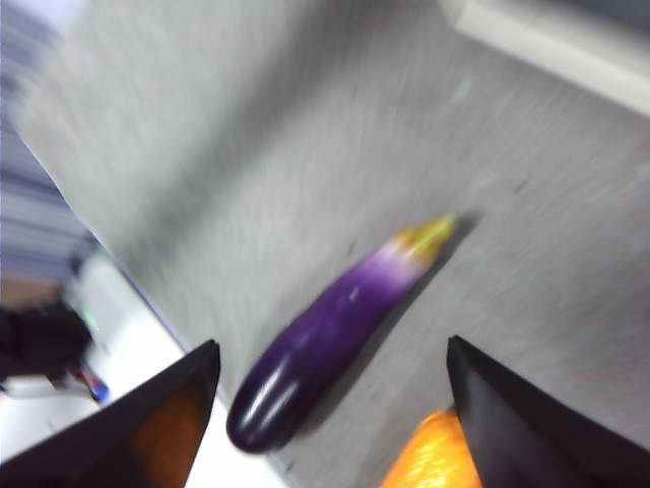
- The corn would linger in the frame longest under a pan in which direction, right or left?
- Right.
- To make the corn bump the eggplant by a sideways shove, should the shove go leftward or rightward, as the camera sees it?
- Leftward.
